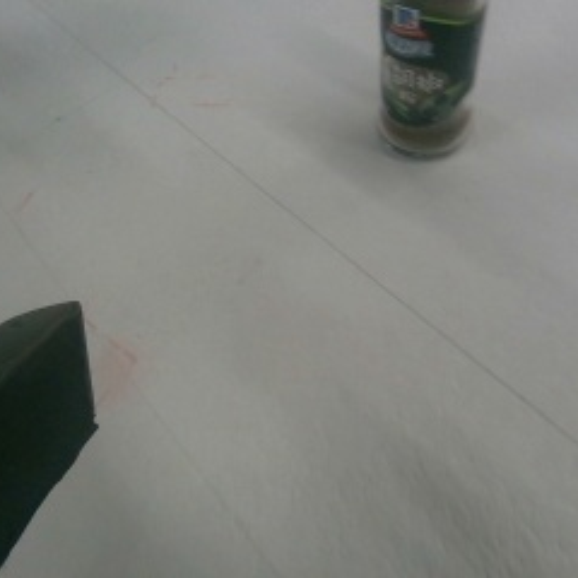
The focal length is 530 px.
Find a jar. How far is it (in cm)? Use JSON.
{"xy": [432, 78], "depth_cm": 19.1}
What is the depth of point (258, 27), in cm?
29.6
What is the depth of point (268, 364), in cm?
18.8
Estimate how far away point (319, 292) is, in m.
0.20
